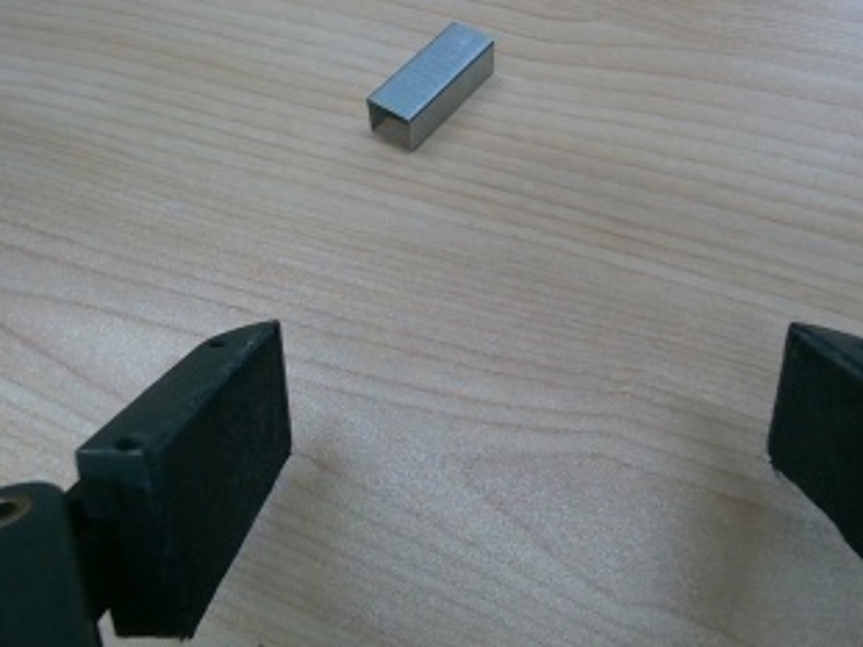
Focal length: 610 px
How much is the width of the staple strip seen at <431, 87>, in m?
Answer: 0.015 m
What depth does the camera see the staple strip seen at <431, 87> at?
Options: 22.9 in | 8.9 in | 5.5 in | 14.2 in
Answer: 5.5 in
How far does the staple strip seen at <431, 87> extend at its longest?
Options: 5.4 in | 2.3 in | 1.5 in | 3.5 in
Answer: 1.5 in
